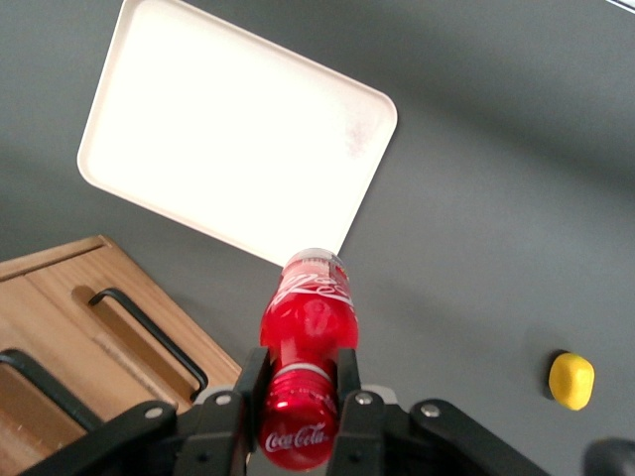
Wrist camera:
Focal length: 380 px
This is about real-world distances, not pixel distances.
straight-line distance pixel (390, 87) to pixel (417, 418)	47.2 centimeters.
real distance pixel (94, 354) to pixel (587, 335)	65.4 centimeters.
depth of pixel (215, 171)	52.3 centimeters.
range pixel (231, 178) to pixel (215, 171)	2.4 centimeters.
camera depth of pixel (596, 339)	56.6 centimeters.
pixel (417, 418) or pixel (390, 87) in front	Pixel (417, 418).
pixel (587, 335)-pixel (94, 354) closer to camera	Pixel (94, 354).
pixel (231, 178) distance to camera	52.5 centimeters.
